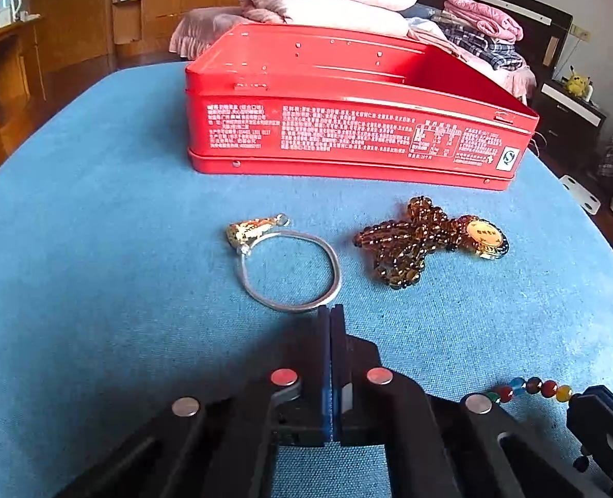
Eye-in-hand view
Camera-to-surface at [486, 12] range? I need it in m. About 1.13m.
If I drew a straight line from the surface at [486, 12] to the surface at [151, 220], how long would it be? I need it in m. About 1.88m.
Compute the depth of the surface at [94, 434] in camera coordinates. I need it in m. About 0.08m.
